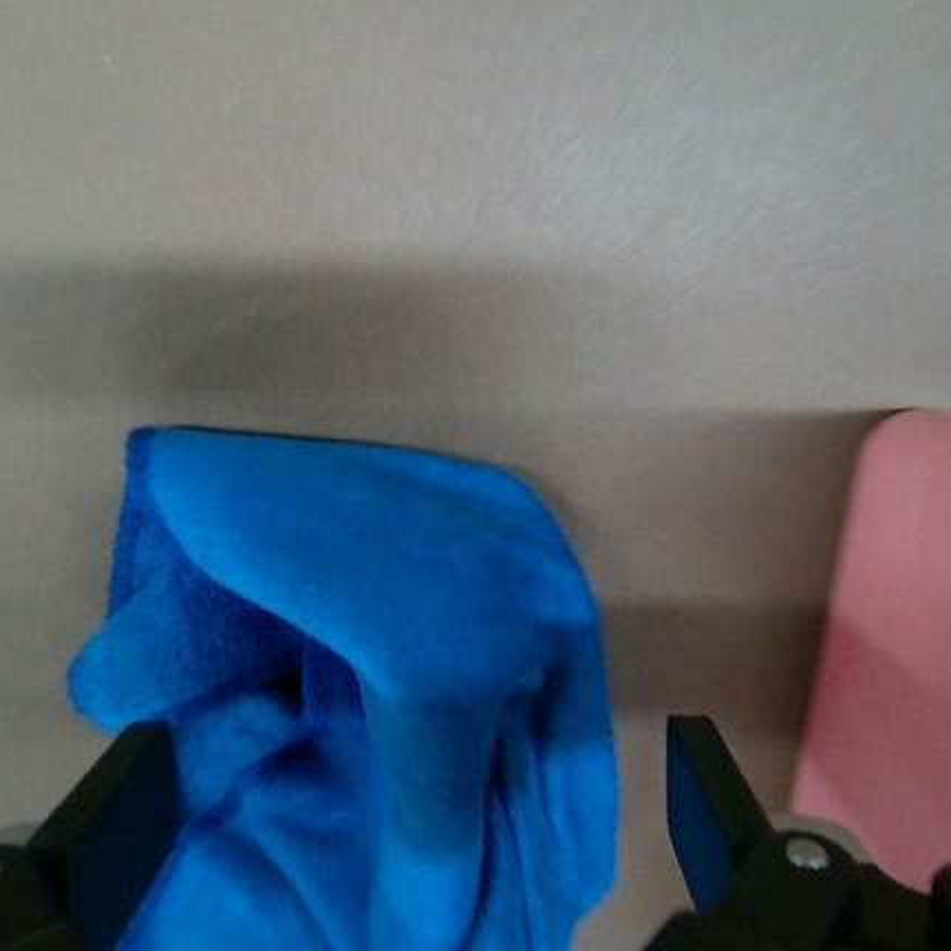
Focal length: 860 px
Q1. What's the gripper-frame vertical offset between the gripper's line and the wad near (x=362, y=667)? (Unit: centimetres) Digits only. Count up as positive.
A1. 1.4

Q2. Operator question: is the wad near (x=362, y=667) on the right of the gripper?
A2. no

Q3. camera to the wad near (x=362, y=667) distance pls
(Unit: centimetres) Digits only.
A3. 16.2

